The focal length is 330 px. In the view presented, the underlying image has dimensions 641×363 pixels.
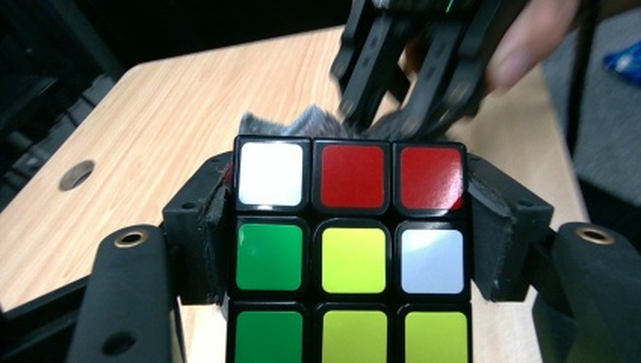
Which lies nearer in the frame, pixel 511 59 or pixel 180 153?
pixel 511 59

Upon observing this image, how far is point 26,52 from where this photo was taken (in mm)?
1668

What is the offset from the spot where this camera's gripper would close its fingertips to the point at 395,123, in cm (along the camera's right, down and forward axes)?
(2.4, -2.8, 3.5)

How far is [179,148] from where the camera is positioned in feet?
1.248

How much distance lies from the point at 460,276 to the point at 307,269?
0.122 feet

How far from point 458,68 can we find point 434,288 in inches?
3.70

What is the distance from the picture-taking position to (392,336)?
0.254ft

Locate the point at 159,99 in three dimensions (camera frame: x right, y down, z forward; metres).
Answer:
(-0.233, -0.120, 0.473)

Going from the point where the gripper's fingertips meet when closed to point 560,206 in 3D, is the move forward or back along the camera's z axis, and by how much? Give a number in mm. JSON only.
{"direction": "forward", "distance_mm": 104}

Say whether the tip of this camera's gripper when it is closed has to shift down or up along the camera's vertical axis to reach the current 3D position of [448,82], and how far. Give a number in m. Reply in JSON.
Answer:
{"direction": "up", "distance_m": 0.043}

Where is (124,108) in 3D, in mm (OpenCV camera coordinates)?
(-293, -110, 487)

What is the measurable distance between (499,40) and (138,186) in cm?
36.0

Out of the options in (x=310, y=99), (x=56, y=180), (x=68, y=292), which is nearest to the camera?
(x=68, y=292)

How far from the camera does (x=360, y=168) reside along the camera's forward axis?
83 mm

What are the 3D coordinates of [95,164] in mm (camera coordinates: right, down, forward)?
(-285, -22, 413)

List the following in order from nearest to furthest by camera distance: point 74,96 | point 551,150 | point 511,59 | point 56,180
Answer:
1. point 511,59
2. point 551,150
3. point 56,180
4. point 74,96

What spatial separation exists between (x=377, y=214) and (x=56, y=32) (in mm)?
2374

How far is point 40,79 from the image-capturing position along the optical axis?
162.8cm

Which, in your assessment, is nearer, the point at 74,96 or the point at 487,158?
the point at 487,158

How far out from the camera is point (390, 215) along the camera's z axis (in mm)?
83

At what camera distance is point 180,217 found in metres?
0.072

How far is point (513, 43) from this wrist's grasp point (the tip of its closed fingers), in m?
0.088

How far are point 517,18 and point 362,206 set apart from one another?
11.0 centimetres

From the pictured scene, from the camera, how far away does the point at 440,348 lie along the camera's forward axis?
7.8 cm

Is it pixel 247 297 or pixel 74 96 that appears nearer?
pixel 247 297

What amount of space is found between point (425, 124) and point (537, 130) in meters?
0.177

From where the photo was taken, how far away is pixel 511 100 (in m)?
0.285
